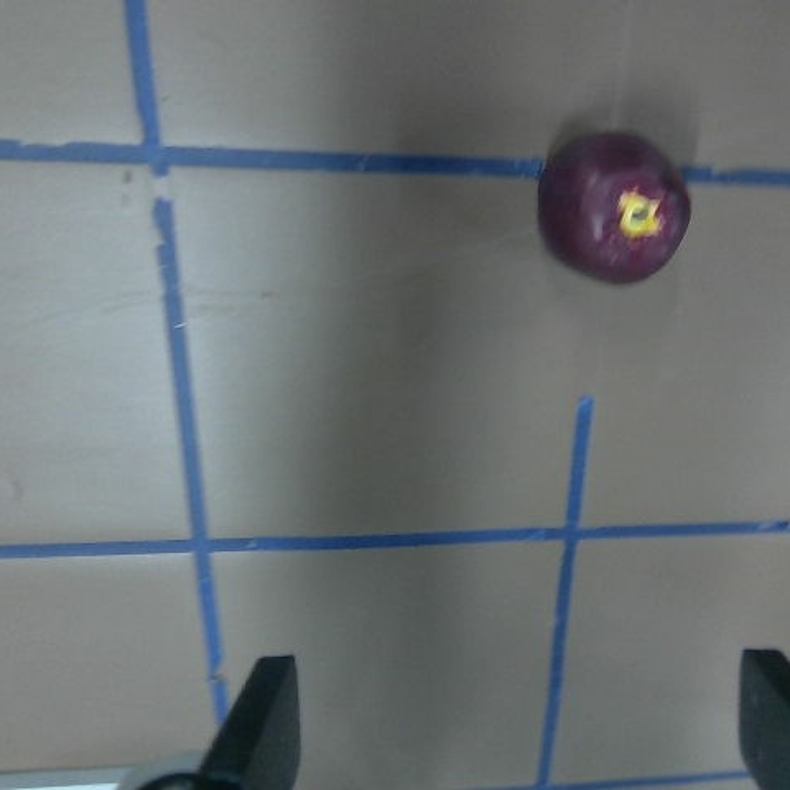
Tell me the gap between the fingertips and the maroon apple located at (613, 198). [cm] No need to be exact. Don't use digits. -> Twenty-five centimetres.
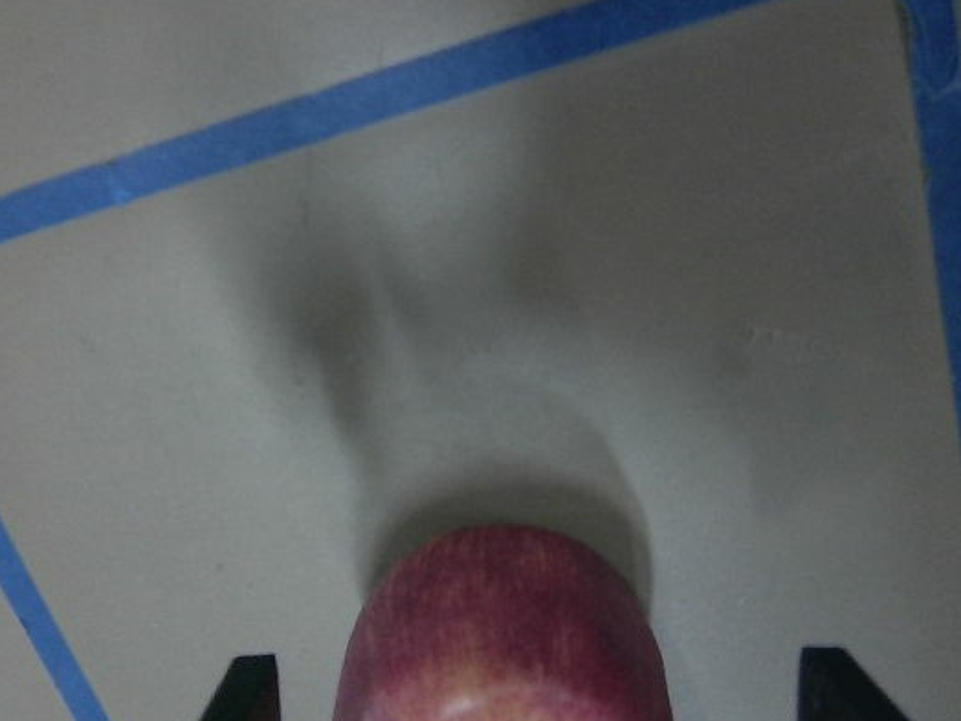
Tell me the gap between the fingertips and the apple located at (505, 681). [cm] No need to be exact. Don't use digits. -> One centimetre.
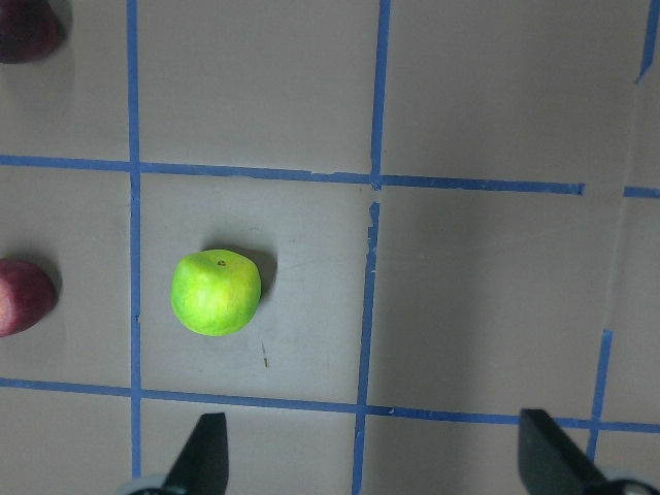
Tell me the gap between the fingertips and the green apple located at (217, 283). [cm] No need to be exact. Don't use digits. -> Twenty-eight centimetres.
